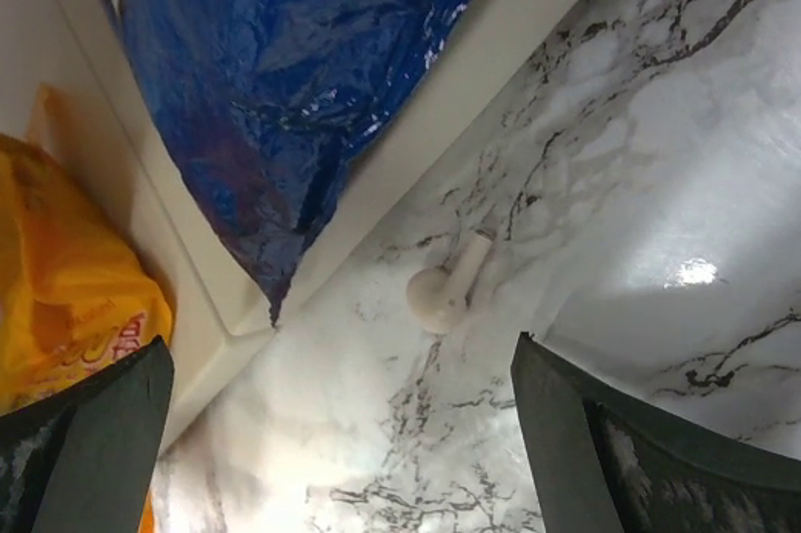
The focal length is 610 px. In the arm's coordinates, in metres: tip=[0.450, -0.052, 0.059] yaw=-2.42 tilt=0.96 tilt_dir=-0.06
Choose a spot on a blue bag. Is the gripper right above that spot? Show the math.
Blue bag: pixel (280, 31)
Going straight down, the gripper lands at: (443, 322)
Error right in the image: about 0.020 m (measured parallel to the ground, though from here the point appears left of the landing spot)
Error up in the image: about 0.071 m
Image right, in the arm's axes = (cos(yaw), sin(yaw)) = (cos(-2.42), sin(-2.42)) = (-0.751, -0.661)
Image up, in the arm's axes = (-sin(yaw), cos(yaw)) = (0.661, -0.751)
Move = error right * image right + error up * image up = 0.020 * (-0.751, -0.661) + 0.071 * (0.661, -0.751) = (0.032, -0.067) m
Goal = tip + move = (0.450, -0.052) + (0.032, -0.067) = (0.482, -0.119) m
Distance to move = sqrt(0.032^2 + (-0.067)^2) = 0.074 m
Lined up (within 0.02 m)? 0.074 >= 0.02, so no
